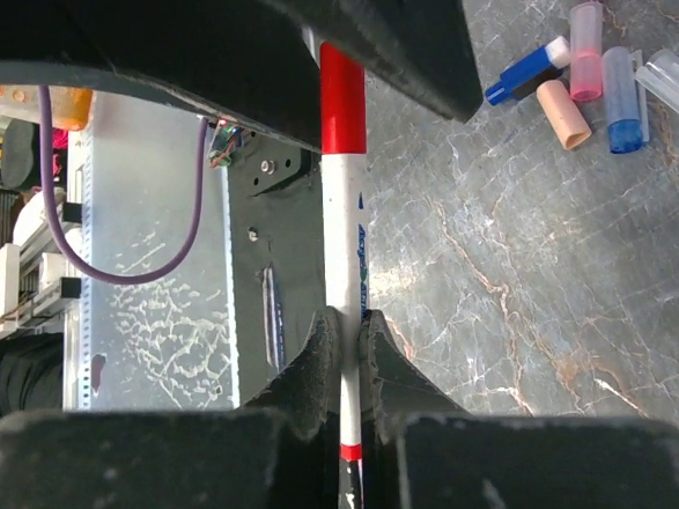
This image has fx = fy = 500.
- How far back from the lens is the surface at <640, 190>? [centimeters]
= 19.6
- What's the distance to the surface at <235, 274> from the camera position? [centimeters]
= 40.8
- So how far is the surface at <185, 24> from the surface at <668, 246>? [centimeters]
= 18.4
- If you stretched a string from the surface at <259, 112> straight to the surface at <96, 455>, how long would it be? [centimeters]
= 12.0
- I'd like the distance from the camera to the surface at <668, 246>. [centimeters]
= 18.7
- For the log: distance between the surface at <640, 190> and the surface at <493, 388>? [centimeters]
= 10.9
